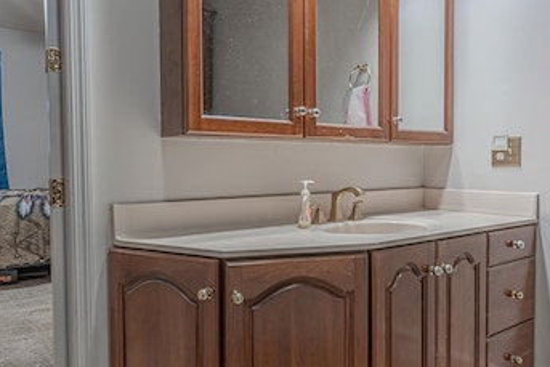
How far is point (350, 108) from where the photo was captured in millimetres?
1980

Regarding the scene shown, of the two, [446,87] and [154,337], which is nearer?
[154,337]

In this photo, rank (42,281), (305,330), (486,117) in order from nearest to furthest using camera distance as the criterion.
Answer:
(305,330), (486,117), (42,281)

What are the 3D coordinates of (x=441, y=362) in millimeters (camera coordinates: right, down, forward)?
(599, 644, 1708)

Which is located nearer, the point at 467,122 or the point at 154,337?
the point at 154,337

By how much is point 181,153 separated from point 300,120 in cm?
45

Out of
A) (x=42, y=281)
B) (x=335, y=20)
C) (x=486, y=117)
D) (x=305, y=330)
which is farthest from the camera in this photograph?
(x=42, y=281)

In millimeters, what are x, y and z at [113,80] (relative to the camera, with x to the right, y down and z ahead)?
(-532, -337, 1582)

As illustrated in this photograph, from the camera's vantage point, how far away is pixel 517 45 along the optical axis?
2.16m

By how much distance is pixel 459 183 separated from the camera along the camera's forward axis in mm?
2430

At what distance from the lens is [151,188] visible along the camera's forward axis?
1.69m

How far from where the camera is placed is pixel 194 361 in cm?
142

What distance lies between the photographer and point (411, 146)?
254 centimetres

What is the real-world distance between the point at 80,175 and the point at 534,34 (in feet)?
6.42

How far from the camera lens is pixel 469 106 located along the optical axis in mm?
2355

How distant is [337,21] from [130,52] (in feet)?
2.72

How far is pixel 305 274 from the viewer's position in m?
1.42

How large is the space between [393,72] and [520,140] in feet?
2.18

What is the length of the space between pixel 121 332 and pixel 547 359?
1814 millimetres

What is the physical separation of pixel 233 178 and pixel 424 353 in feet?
3.12

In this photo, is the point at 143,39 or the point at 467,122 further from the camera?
the point at 467,122

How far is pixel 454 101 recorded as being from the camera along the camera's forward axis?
7.90 feet

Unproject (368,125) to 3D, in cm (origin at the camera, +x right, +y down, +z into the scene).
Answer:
(39, -24, 202)
